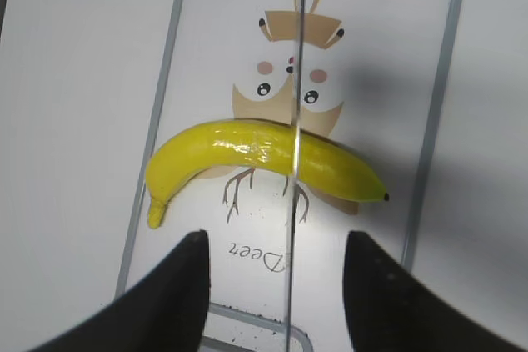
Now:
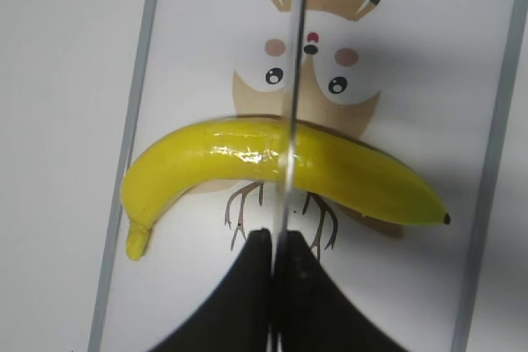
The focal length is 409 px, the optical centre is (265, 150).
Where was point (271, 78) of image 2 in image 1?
[262, 91]
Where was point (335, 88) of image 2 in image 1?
[309, 99]
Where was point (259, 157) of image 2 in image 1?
[248, 148]
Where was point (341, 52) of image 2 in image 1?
[315, 72]
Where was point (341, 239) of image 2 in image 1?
[312, 214]
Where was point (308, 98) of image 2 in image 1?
[289, 107]
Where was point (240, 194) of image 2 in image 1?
[235, 180]
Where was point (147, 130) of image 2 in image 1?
[166, 129]
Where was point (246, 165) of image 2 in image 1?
[238, 154]
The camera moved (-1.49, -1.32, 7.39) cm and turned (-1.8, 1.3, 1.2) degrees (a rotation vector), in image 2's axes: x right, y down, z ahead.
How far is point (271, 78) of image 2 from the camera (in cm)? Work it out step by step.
In image 1: (262, 91)
Lens distortion: small
Without the rotation = (262, 91) rotated by (1.8, -1.3, -1.2) degrees = (251, 78)
Parallax in x = 251 − 271 = -20 px
Pixels from centre = 251 − 265 = -14 px
Depth = (focal length × move right − pixels from centre × move ahead) / parallax = (409 × (-1.49) − (-14) × 7.39) / (-20) = (-609.41 − (-103.46)) / (-20) = -505.95 / (-20) = 25.3 cm
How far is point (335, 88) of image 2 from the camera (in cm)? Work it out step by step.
In image 1: (309, 99)
Lens distortion: small
Without the rotation = (309, 99) rotated by (1.8, -1.3, -1.2) degrees = (299, 85)
Parallax in x = 299 − 335 = -36 px
Pixels from centre = 299 − 265 = 34 px
Depth = (focal length × move right − pixels from centre × move ahead) / parallax = (409 × (-1.49) − 34 × 7.39) / (-36) = (-609.41 − 251.26) / (-36) = -860.67 / (-36) = 23.9 cm
